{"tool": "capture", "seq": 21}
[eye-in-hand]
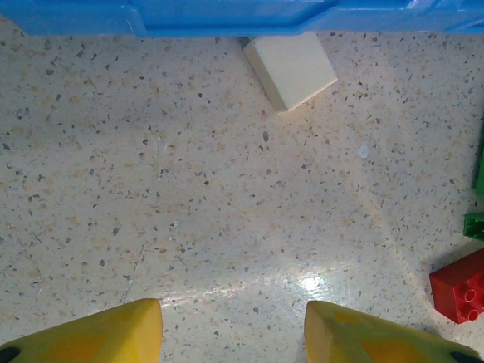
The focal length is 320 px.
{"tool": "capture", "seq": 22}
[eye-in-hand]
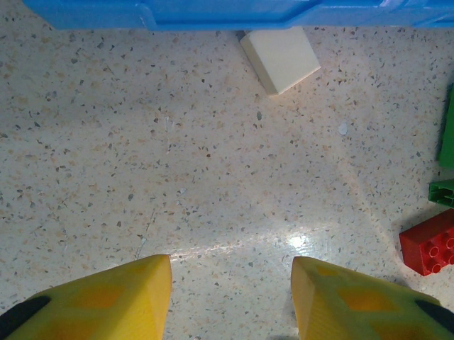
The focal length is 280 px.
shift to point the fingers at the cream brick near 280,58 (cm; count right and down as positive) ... 2.7, -5.8
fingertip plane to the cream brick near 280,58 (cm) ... 10.2
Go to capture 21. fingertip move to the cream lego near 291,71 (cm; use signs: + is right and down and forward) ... 2.8, -5.7, 10.3
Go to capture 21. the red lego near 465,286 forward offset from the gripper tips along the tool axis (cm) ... 9.7
